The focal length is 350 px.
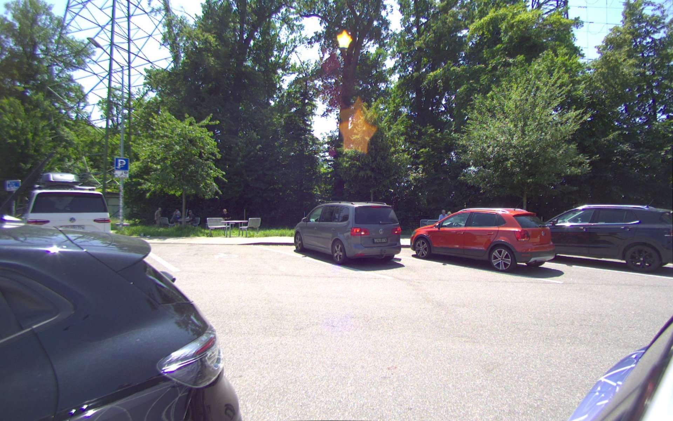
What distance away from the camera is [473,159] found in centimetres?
1882

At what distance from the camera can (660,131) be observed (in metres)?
19.3

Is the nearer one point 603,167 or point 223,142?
point 603,167

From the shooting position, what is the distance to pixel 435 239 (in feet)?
32.6

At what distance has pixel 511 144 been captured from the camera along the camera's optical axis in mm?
17058

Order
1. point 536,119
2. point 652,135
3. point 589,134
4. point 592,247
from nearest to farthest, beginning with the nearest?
1. point 592,247
2. point 536,119
3. point 652,135
4. point 589,134

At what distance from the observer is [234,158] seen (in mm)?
26827

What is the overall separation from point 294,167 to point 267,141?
11.4ft

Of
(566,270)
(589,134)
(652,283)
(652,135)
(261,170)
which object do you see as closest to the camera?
(652,283)

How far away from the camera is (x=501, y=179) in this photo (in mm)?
17636

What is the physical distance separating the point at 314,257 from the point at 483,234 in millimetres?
4640

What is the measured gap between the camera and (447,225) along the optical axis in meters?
9.84

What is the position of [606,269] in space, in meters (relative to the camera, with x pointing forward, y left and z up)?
(8.31, -6.56, -1.46)

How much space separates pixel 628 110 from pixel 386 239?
20.9 metres

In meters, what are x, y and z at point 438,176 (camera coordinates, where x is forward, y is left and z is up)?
(24.39, -7.48, 2.00)

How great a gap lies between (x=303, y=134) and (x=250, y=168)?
4.86m

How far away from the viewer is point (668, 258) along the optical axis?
26.5 feet

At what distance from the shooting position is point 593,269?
841 centimetres

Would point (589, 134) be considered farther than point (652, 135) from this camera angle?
Yes

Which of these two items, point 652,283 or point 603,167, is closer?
point 652,283

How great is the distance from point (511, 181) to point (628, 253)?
9.10m

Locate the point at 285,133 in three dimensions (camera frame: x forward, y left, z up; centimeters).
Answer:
(2686, 355, 539)

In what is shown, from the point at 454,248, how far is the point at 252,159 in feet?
66.3
